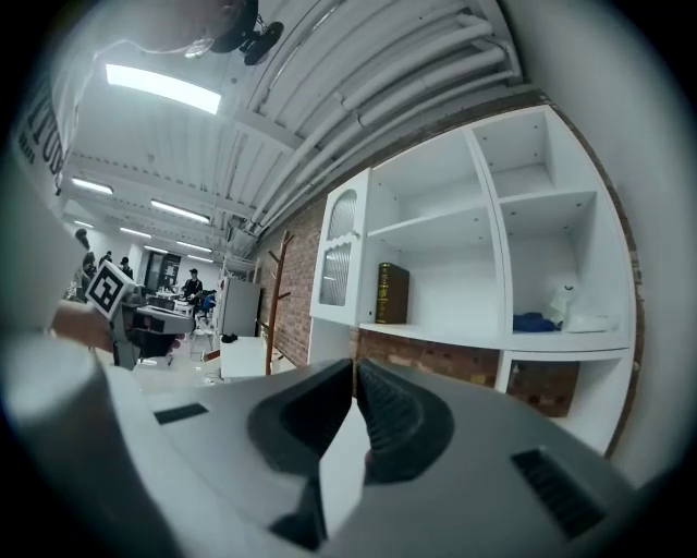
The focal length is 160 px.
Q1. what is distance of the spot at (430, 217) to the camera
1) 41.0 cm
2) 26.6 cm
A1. 1

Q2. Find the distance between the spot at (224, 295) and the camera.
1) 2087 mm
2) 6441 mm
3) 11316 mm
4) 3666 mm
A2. 1

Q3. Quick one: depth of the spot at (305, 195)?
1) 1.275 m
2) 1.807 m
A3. 2

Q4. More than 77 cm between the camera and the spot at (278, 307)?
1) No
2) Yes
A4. 2

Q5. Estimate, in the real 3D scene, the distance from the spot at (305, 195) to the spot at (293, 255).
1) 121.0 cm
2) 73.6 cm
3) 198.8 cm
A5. 2

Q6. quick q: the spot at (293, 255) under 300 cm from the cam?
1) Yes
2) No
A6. 1

